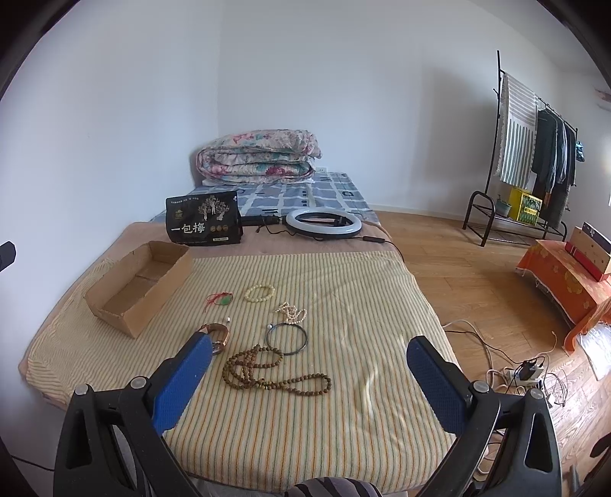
Compare the spot at (x=385, y=387) with the spot at (x=294, y=359): which one is closer to the camera?
(a) the spot at (x=385, y=387)
(b) the spot at (x=294, y=359)
(a) the spot at (x=385, y=387)
depth from camera for the spot at (x=375, y=115)
(a) 149 cm
(b) 274 cm
(a) 149 cm
How far back from the lens is the spot at (x=413, y=442)?
(a) 23 cm
(b) 12 cm
(c) 73 cm
(d) 41 cm
(a) 23 cm
Tell me how far into the scene the spot at (x=143, y=301) sits, measured from the camera.
(a) 36 cm
(b) 77 cm
(c) 17 cm
(a) 36 cm
Tell me if the spot at (x=173, y=329) is beyond 70 cm from the camera.
(a) Yes
(b) No
(b) No
What's the spatial distance between the spot at (x=173, y=329) and the spot at (x=143, y=301)?
(a) 15 cm
(b) 8 cm
(b) 8 cm
